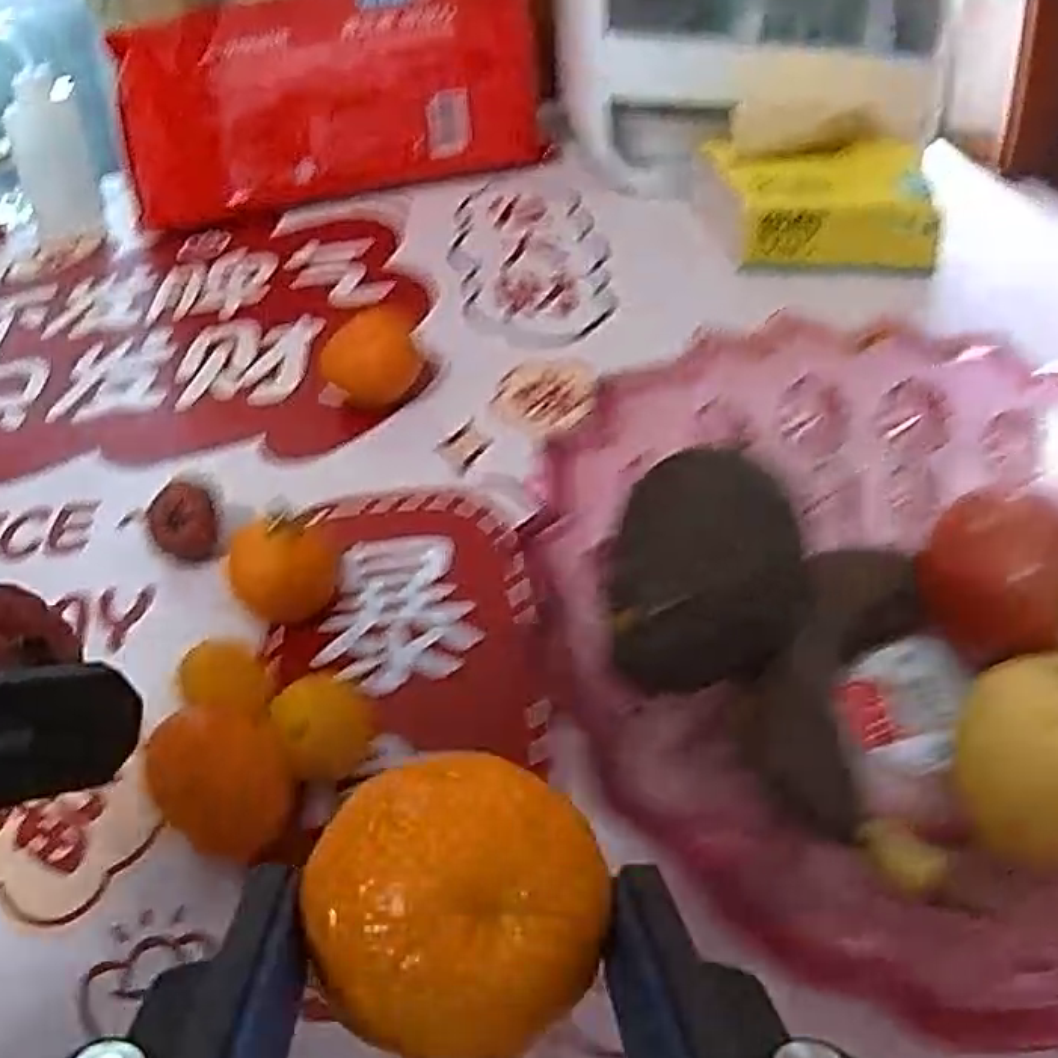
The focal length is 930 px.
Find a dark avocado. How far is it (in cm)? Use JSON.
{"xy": [702, 575], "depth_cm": 21.7}
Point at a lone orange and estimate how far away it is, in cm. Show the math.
Pixel: (373, 356)
Opposite edges: (339, 393), (412, 328)
Apparent size = sqrt((412 - 339)^2 + (393 - 328)^2) = 98 px
Real size ≈ 4.3 cm
Distance from the camera = focal length * real size / apparent size = 930 * 4.3 / 98 = 40.8 cm
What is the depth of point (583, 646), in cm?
22.5
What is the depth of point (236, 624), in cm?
32.7
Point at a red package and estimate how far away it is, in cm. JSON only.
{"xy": [325, 92], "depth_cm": 51.3}
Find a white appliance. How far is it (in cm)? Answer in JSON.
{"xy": [770, 2], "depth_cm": 45.3}
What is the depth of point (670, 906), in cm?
10.3
